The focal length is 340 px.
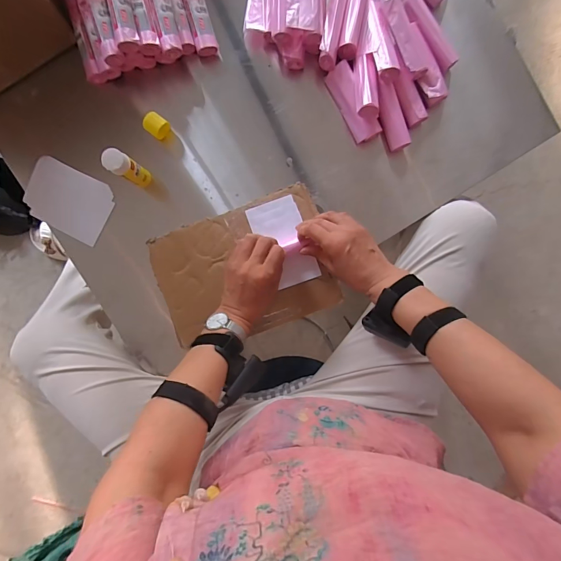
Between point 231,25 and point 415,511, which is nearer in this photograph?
point 415,511

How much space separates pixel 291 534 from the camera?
0.224 metres

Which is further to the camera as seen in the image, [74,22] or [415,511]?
[74,22]

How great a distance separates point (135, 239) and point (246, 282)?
235 millimetres

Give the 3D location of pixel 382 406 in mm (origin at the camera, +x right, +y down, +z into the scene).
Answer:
(150, 184, 502)

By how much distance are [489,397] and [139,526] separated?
1.114ft

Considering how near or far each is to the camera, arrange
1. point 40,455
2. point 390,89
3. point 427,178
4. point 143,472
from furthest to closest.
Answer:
point 40,455
point 427,178
point 390,89
point 143,472

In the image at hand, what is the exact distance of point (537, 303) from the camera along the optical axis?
3.697 ft

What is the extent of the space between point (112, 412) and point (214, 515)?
0.362 meters

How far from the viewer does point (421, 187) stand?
1.914 feet

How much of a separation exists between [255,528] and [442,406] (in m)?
0.409

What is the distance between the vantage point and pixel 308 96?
23.02 inches

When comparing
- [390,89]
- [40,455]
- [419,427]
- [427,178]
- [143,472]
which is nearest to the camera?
[143,472]

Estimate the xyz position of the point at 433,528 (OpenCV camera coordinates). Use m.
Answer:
(0.097, 0.158, 0.219)

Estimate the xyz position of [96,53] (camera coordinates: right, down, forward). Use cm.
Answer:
(-27.3, -33.7, 50.9)

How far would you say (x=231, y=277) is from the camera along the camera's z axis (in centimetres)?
49.1

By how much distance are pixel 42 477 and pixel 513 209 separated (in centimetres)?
174.0

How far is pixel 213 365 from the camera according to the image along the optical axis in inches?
16.53

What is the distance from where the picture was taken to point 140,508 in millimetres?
283

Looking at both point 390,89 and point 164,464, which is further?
point 390,89

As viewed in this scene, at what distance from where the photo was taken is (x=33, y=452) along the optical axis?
41.94 inches

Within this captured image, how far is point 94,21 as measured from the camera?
1.600 feet

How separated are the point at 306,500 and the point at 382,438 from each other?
0.199 meters
